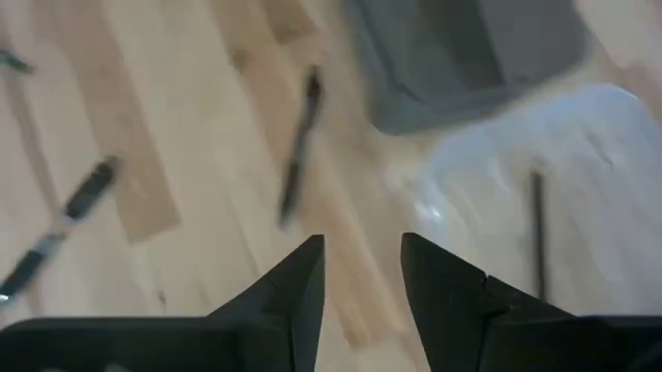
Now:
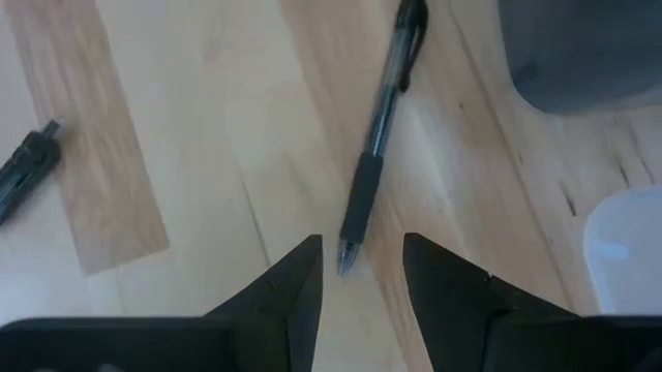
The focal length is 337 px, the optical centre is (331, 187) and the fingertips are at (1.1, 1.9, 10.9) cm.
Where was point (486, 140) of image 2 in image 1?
[359, 149]
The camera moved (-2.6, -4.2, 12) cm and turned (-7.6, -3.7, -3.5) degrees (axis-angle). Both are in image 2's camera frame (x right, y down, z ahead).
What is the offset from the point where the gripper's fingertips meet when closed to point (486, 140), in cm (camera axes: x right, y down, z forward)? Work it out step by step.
Match in image 1: (359, 149)
Lens distortion: small
With the camera's turn undone = (359, 149) rotated by (7.6, 3.7, 3.5) degrees = (386, 105)
Parallax in x = 386 − 486 = -100 px
Pixels from centre = 386 − 331 = 55 px
Depth = (focal length × move right − pixels from centre × move ahead) ÷ parallax = (337 × (-2.6) − 55 × 12) ÷ (-100) = (-876.2 − 660) ÷ (-100) = -1536.2 ÷ (-100) = 15.4 cm
Right of the camera = (x − centre x) × depth ÷ focal length = (486 − 331) × 15.4 ÷ 337 = 7.1 cm
Down from the camera = (y − centre y) × depth ÷ focal length = (140 − 187) × 15.4 ÷ 337 = -2.1 cm
From the fingertips = (right, down, depth) − fingertips = (7.1, -2.1, 15.4) − (1.1, 1.9, 10.9) = (6.0, -4.0, 4.5) cm
Between the fingers? no
